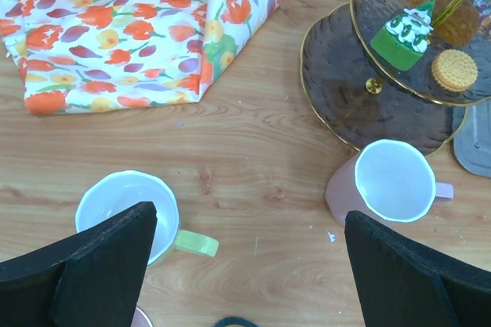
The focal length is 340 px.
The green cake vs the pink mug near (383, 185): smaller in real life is the green cake.
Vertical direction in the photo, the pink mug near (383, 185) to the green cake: up.
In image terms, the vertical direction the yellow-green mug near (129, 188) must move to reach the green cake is up.
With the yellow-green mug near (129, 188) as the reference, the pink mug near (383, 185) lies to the right in the picture.
